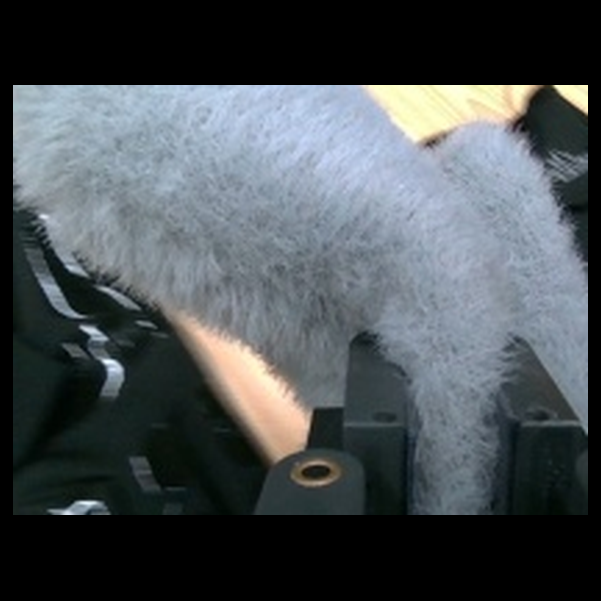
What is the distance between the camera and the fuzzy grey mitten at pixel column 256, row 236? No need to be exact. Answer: 0.09 meters from the camera.
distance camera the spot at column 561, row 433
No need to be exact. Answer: Depth: 0.07 meters.
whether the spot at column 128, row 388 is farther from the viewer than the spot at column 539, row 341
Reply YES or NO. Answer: YES
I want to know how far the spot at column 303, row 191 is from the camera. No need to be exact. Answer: It's roughly 0.09 meters from the lens.
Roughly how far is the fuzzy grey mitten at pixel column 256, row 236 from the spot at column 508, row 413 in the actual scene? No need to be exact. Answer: Close to 0.05 meters.
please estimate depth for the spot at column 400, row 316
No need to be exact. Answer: Close to 0.09 meters.
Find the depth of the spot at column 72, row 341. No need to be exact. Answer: That's 0.20 meters.
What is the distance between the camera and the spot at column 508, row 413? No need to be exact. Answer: About 0.07 meters from the camera.
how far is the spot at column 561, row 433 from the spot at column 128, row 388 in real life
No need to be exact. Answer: approx 0.15 meters
